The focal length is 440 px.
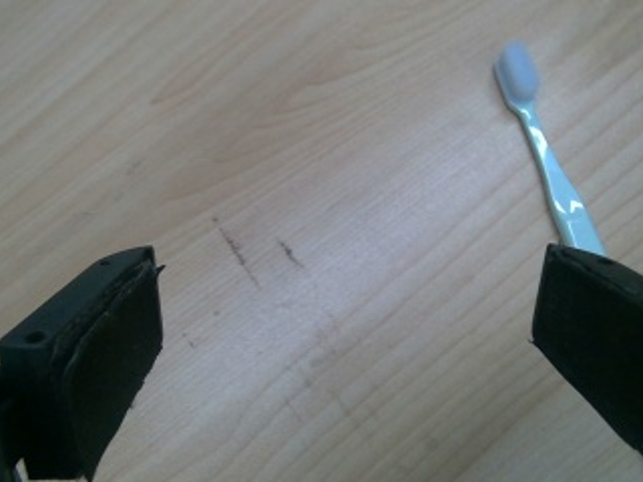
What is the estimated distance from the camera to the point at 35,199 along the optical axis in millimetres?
236

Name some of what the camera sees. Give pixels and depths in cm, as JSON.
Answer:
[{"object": "toothbrush", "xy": [545, 161], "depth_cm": 19.6}]

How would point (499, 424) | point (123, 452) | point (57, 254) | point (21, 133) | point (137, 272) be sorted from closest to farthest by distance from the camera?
1. point (137, 272)
2. point (499, 424)
3. point (123, 452)
4. point (57, 254)
5. point (21, 133)

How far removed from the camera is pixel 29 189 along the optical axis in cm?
23.8

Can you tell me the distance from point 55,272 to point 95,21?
15.6cm

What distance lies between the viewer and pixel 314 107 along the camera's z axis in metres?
0.223

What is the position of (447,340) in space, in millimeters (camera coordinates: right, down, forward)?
(53, 42, 188)

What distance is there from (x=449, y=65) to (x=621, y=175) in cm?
9.2

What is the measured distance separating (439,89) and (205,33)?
13.4cm

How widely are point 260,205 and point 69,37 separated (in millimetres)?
173

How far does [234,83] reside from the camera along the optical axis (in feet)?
0.767

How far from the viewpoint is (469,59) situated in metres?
0.216

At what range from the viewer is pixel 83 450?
0.206ft

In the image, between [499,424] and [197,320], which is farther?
[197,320]

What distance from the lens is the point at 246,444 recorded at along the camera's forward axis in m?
0.191

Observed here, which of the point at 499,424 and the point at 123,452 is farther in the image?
the point at 123,452

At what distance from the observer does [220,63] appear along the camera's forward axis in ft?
0.781

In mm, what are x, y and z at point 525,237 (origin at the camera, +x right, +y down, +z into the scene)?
(88, -1, 193)
